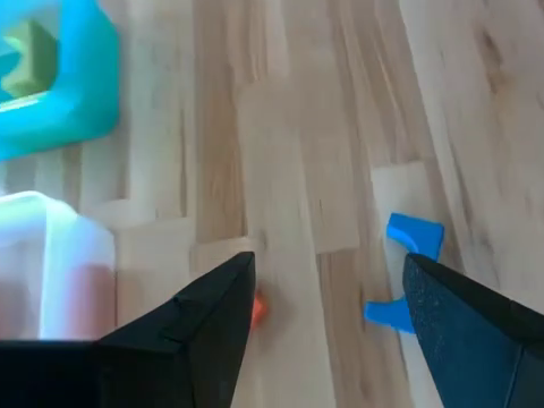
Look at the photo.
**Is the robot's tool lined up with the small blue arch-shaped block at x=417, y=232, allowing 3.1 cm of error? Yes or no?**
No

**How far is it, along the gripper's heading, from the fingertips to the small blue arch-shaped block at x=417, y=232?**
About 3.4 in

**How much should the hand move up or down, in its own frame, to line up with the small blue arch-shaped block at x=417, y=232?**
Down by 1.0 in

